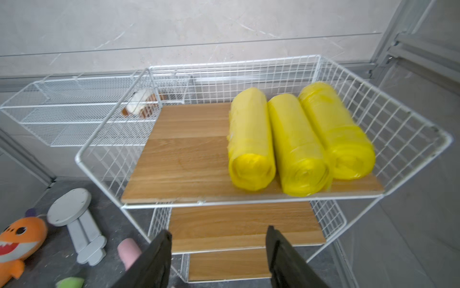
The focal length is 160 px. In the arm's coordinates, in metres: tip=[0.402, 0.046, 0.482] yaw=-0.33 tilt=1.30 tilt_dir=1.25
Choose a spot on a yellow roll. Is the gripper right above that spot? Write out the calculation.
Yellow roll: at (348, 147)
Where the gripper would land: (224, 265)
Offset right in the image ≈ 0.122 m
Offset up in the image ≈ 0.078 m
Image right, in the arm's axes = (cos(yaw), sin(yaw)) = (cos(-0.33), sin(-0.33)) = (0.946, -0.324)
Image up, in the arm's axes = (-sin(yaw), cos(yaw)) = (0.324, 0.946)
Move = offset right * image right + offset up * image up = 0.122 * (0.946, -0.324) + 0.078 * (0.324, 0.946) = (0.141, 0.034) m
Goal = tip + move = (0.402, 0.046) + (0.141, 0.034) = (0.543, 0.080) m
Length of the move = sqrt(0.141^2 + 0.034^2) = 0.145 m
Lined up (within 0.02 m)? 0.145 >= 0.02, so no
